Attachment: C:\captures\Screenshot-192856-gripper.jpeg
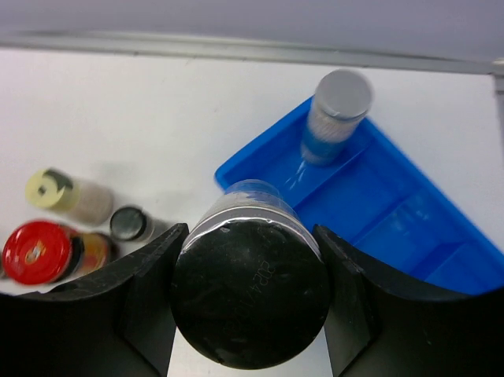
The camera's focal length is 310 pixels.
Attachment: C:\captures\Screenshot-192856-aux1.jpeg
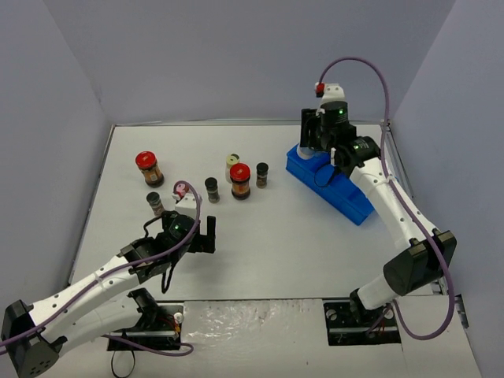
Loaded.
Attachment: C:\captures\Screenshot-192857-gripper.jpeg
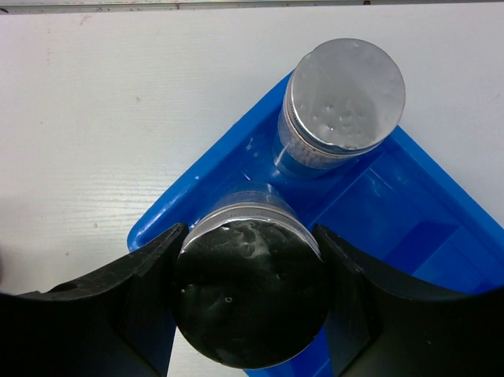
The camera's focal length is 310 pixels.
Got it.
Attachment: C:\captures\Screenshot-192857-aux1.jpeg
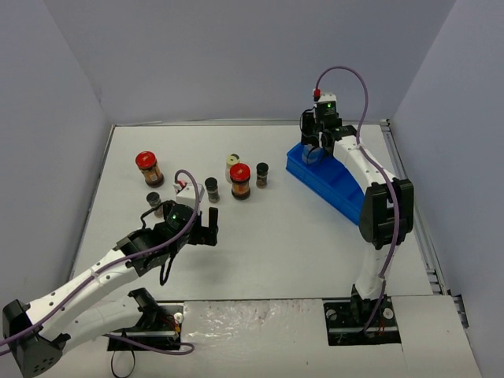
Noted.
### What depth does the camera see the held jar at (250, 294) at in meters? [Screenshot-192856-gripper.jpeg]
0.101m

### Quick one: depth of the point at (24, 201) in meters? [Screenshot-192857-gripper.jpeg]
0.300m

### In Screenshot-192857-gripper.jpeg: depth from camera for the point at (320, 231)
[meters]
0.130m

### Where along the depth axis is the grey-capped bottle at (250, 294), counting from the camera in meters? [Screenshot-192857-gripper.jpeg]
0.104m

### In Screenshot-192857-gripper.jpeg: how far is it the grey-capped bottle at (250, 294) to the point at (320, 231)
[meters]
0.043m

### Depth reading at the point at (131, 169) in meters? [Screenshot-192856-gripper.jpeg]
0.461m

